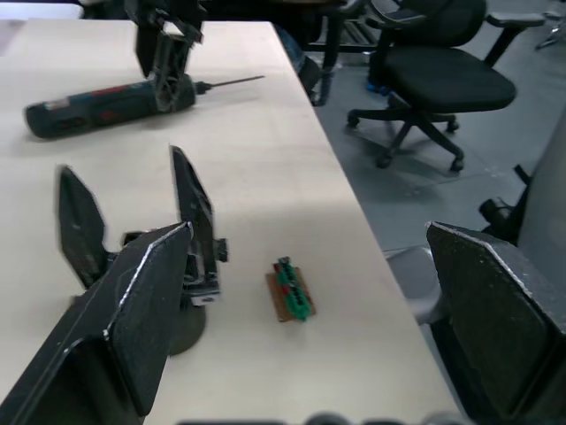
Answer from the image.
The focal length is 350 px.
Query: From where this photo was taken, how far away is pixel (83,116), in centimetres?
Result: Around 35.1 cm.
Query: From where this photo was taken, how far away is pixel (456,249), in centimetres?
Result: Around 8.4 cm.
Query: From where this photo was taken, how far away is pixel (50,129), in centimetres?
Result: Around 34.7 cm.
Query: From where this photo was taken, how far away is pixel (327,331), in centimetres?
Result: Around 24.0 cm.
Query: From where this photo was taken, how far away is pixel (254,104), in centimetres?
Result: Around 43.9 cm.
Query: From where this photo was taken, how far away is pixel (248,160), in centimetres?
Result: Around 36.3 cm.
